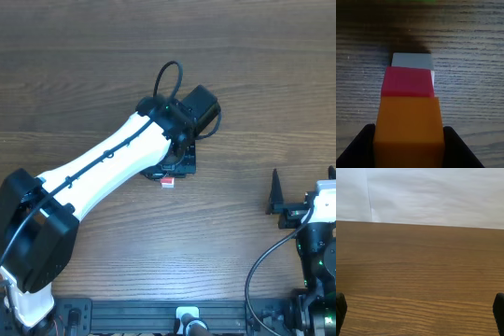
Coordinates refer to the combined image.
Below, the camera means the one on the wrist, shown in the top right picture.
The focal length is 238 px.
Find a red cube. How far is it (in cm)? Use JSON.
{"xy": [408, 82], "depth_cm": 12.1}
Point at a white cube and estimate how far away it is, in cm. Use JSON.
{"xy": [413, 60], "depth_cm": 15.2}
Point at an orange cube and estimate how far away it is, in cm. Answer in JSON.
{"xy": [410, 118], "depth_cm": 9.1}
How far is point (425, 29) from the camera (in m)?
0.15
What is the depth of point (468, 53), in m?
0.16
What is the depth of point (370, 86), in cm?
17.0
